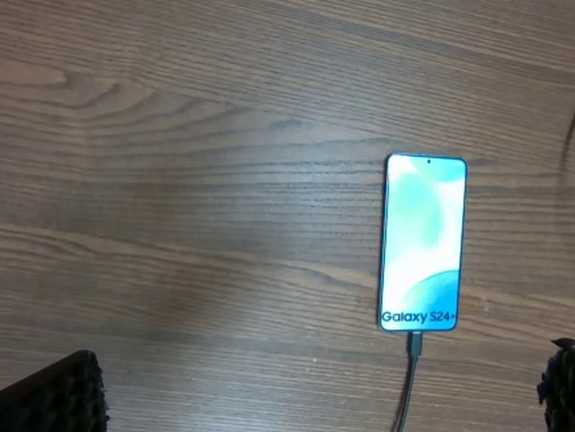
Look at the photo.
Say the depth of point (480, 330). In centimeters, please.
39.8 centimeters or so.

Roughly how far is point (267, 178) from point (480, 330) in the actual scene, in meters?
Around 0.245 meters.

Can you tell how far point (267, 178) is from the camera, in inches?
It's 14.4 inches away.

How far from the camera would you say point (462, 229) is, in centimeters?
The depth is 38.2 centimeters.

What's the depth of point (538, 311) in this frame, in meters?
Around 0.405 meters.

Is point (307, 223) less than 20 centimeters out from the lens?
Nope

